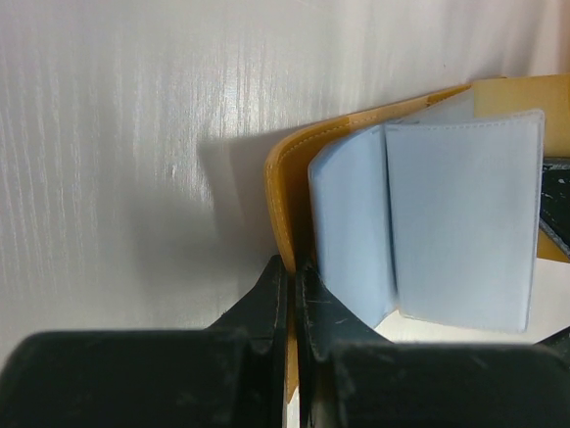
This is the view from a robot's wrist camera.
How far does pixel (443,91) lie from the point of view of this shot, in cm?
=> It's roughly 16.8 cm from the lens.
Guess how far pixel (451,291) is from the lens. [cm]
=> Depth: 14.9 cm.
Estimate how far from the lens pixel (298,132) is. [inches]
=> I'd say 5.2 in.
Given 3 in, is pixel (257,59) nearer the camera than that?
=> no
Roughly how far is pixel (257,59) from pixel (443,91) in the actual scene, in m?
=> Looks like 0.092 m.
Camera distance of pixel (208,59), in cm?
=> Its depth is about 11.4 cm.
